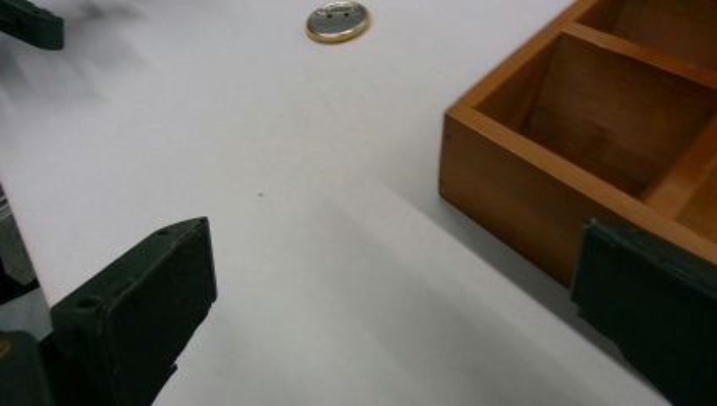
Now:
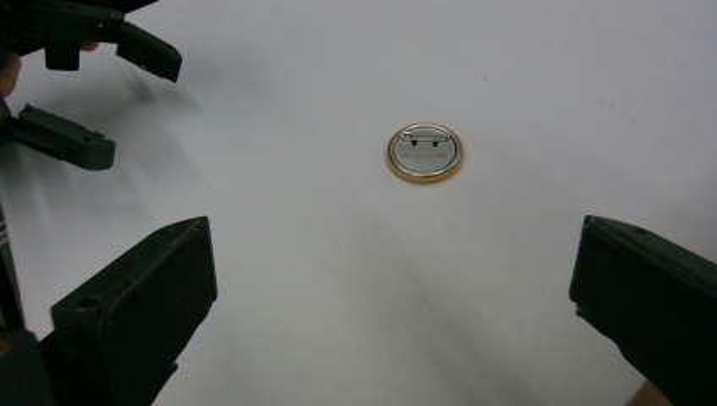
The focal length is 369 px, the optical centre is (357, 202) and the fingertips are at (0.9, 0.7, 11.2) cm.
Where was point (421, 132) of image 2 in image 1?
[334, 8]
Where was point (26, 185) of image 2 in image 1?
out of view
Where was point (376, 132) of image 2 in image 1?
[296, 14]
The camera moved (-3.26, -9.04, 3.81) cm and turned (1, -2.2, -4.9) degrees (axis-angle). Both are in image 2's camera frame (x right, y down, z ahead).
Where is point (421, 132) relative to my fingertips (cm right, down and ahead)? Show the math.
Same point in image 1: (334, 8)
Lens distortion: small
With the camera's turn undone = (334, 8) rotated by (-1, 2.2, 4.9) degrees = (365, 16)
Disparity in y = 16 - 132 = -116 px
Pixels from centre = 16 - 202 = -186 px
Depth = (focal length * move down - pixels from centre * move ahead) / disparity = (369 * (-9.04) - (-186) * 3.81) / (-116) = (-3335.76 - (-708.66)) / (-116) = -2627.1 / (-116) = 22.6 cm
Right of the camera = (x - centre x) * depth / focal length = (421 - 357) * 22.6 / 369 = 3.9 cm
Down from the camera = (y - centre y) * depth / focal length = (132 - 202) * 22.6 / 369 = -4.3 cm
Offset = (right, down, depth) - fingertips = (3.9, -4.3, 22.6) - (0.9, 0.7, 11.2) = (3.0, -5.0, 11.4) cm
Would the fingertips close on that exact spot? no
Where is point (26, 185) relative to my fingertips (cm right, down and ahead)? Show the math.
Same point in image 1: out of view, so can't triangulate
Estimated depth ~ 24.3 cm
Right of the camera ~ -22.1 cm
Down from the camera ~ -1.2 cm
Offset = (right, down, depth) - fingertips = (-22.1, -1.2, 24.3) - (0.9, 0.7, 11.2) = (-23.0, -1.9, 13.1) cm
Would the fingertips close on that exact spot? no
